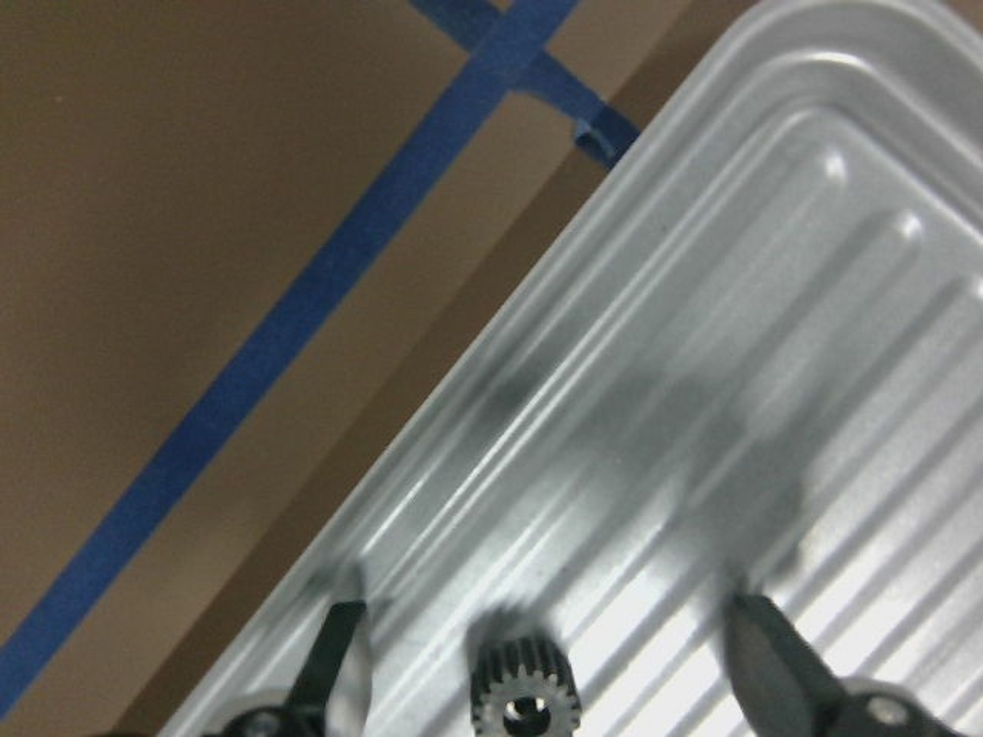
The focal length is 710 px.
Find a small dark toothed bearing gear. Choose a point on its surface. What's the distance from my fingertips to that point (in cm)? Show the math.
Where the fingertips would meet: at (547, 625), depth: about 16.0 cm
Small dark toothed bearing gear: at (524, 691), depth: about 13.7 cm
Ahead = object depth - fingertip depth = 13.7 - 16.0 = -2.3 cm
Right of the fingertips: about -0.6 cm
Down from the fingertips: about 0.4 cm
Distance = sqrt(ahead^2 + right^2 + down^2) = sqrt((-2.3)^2 + (-0.6)^2 + 0.4^2) = 2.4 cm
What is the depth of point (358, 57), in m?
0.14
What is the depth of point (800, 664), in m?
0.12
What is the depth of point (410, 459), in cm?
14.5
